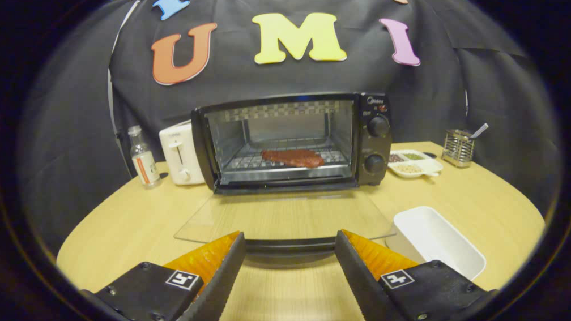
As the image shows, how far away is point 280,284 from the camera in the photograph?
0.158 metres

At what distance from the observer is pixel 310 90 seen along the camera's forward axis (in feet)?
2.021

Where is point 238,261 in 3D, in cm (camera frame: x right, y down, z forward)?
(-3.6, 8.7, 11.4)

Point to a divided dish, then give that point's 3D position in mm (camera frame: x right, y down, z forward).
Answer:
(414,163), at (326, 9, 377)

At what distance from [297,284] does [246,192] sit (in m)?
0.210

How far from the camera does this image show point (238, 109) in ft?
0.946

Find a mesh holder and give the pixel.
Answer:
(457, 147)

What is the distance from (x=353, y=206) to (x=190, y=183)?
375mm

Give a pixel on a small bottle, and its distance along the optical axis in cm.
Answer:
[143, 157], 37.9 cm

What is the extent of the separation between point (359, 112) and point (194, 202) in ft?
1.230

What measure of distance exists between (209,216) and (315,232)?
188mm

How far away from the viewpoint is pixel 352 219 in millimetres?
260

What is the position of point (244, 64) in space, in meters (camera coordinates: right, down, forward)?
(-0.154, -0.412, 0.579)

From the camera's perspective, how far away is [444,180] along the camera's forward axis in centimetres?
30.5

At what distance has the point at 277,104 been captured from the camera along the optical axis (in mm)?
279

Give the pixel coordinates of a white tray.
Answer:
[442, 239]

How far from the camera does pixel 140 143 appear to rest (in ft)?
1.239

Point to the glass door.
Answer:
(280, 217)

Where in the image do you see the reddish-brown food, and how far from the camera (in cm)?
(293, 157), 35.2 cm

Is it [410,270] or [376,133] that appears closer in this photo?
[410,270]

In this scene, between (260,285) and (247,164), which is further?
(247,164)

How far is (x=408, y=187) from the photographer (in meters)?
0.316

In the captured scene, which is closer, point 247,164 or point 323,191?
point 323,191
